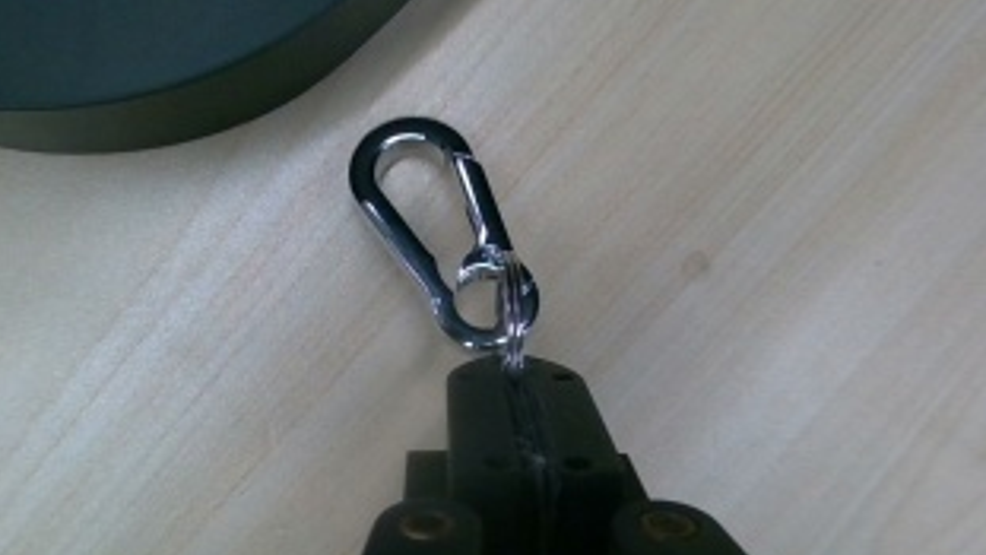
How much jaw opening does the carabiner clip at (413, 131) require? Tell me briefly.
Answer:
roughly 0.021 meters
